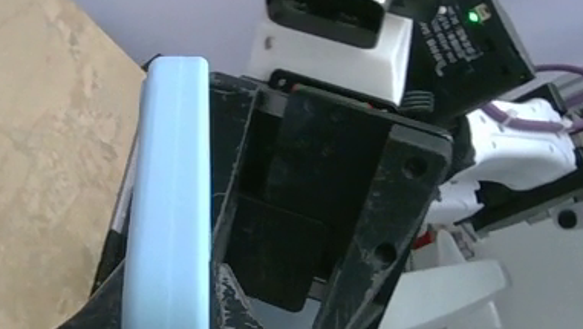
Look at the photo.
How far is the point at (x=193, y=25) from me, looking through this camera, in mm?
Roughly 750 millimeters.
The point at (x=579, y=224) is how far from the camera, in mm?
Roughly 879 millimeters.
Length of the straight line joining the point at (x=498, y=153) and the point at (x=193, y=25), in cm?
Roughly 41.0 centimeters.
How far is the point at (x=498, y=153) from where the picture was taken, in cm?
Roughly 46.6 centimeters.
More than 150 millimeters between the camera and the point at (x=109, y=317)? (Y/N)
N.
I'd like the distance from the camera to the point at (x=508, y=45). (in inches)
Roughly 11.5 inches.
